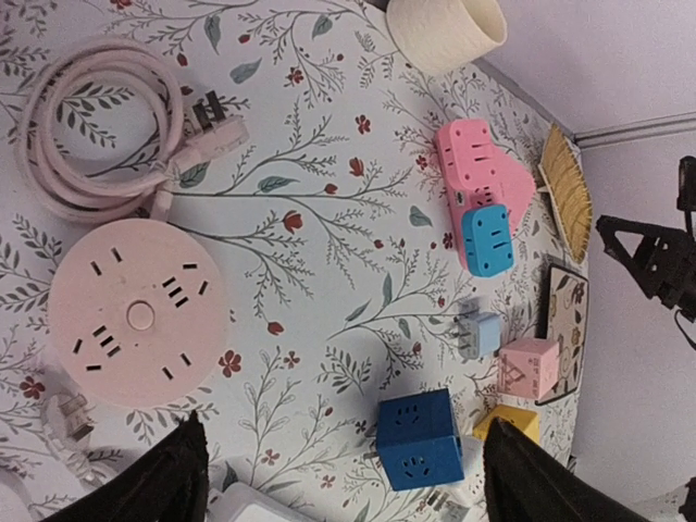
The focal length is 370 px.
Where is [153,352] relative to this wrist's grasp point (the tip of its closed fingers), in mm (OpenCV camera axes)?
(-99, -2, 77)

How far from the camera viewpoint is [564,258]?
1.841ft

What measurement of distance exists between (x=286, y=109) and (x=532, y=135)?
1.382ft

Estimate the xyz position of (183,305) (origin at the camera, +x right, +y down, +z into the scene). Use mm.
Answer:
(-85, 26, 182)

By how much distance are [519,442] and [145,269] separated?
6.94 inches

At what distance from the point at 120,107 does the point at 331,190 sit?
16.1 centimetres

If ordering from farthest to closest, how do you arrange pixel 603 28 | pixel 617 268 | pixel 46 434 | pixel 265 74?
pixel 617 268 > pixel 603 28 > pixel 265 74 > pixel 46 434

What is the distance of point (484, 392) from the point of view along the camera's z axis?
399 mm

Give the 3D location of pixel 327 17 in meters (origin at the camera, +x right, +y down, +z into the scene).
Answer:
(-0.015, -0.207, 0.277)

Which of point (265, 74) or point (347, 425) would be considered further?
point (347, 425)

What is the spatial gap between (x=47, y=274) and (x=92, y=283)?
0.04m

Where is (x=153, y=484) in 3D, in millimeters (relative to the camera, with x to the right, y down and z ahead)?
(-41, 49, 62)

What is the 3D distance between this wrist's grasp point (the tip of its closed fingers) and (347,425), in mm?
203

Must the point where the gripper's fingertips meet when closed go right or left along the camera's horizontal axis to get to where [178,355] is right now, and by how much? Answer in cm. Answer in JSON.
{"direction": "left", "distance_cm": 8.8}

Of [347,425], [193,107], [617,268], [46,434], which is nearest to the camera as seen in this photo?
[46,434]

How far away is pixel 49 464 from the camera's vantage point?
14.8cm

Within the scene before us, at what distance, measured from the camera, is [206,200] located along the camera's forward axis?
8.62 inches

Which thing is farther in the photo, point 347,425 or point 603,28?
point 603,28

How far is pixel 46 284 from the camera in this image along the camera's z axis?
159 millimetres

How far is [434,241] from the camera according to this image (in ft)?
1.13

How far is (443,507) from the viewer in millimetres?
360

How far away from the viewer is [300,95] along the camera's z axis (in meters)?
0.26

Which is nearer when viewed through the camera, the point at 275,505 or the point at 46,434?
the point at 46,434

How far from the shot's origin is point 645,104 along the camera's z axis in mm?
495

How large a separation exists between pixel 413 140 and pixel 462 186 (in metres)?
0.07

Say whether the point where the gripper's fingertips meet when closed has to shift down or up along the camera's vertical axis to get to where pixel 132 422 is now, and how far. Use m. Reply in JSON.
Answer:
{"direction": "down", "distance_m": 0.048}

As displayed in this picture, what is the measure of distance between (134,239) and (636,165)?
86.2 cm
